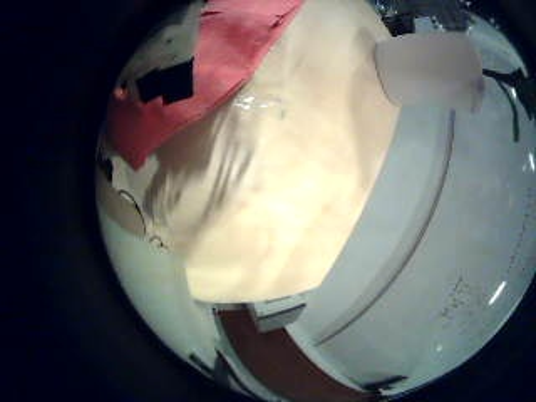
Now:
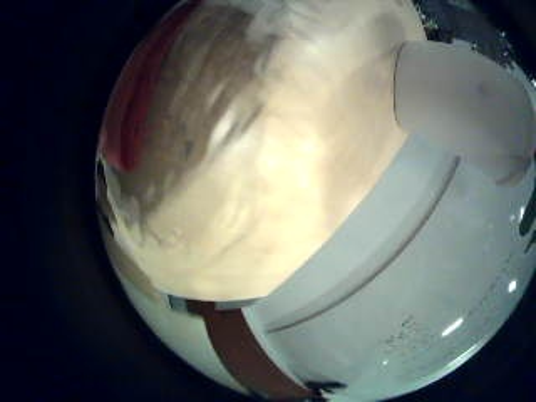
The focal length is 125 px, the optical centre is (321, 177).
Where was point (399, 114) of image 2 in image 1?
[389, 93]
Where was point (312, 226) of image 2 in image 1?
[353, 185]
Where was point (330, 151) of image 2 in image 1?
[354, 119]
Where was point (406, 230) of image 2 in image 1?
[428, 199]
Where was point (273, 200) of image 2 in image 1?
[328, 153]
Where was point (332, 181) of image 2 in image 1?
[359, 142]
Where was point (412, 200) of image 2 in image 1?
[425, 170]
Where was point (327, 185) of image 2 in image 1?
[357, 145]
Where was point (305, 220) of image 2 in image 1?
[348, 176]
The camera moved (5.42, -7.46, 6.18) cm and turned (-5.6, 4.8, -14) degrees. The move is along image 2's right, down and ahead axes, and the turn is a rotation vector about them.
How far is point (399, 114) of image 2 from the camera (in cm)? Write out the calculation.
Same point in image 1: (389, 93)
Lens distortion: too large to triangulate
Estimated depth ≈ 15.7 cm
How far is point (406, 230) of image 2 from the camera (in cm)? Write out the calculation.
Same point in image 1: (428, 199)
Lens distortion: too large to triangulate
Estimated depth ≈ 51.0 cm
